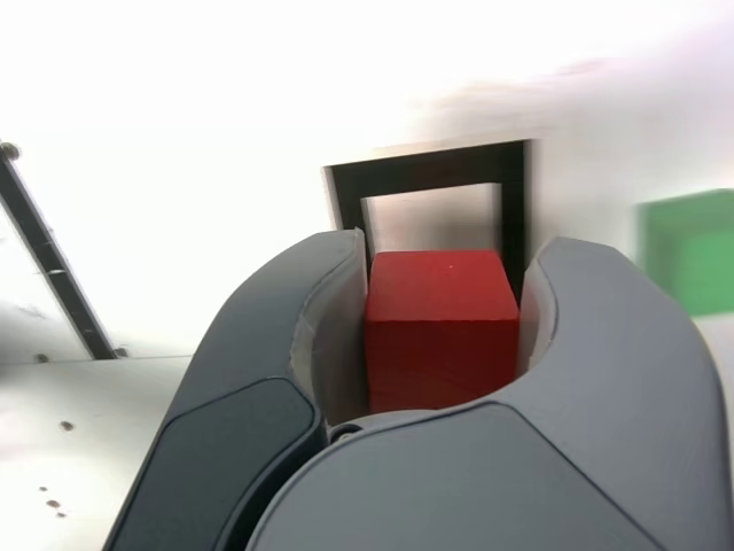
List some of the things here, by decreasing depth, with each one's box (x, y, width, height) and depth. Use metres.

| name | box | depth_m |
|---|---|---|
| black metal strip | [0, 153, 117, 206] | 0.253 |
| black square frame | [325, 140, 207, 162] | 0.208 |
| green cube | [640, 189, 94, 127] | 0.176 |

